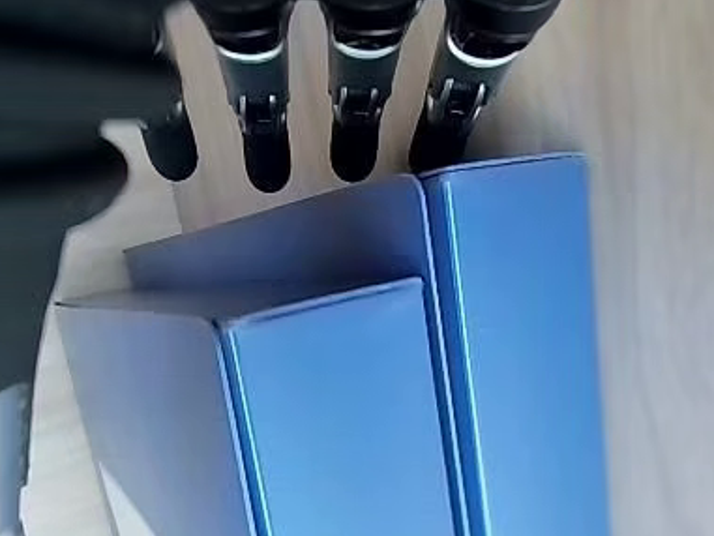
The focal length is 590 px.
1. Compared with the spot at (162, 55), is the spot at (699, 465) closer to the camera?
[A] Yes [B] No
[B] No
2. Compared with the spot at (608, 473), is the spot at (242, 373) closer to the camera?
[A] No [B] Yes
[B] Yes
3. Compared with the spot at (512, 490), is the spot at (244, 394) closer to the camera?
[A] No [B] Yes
[B] Yes
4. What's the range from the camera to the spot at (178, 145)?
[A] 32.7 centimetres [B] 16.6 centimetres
[B] 16.6 centimetres
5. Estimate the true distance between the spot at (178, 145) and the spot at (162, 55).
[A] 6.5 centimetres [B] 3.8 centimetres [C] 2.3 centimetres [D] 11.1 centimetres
[D] 11.1 centimetres
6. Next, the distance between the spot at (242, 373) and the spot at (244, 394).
0.4 centimetres
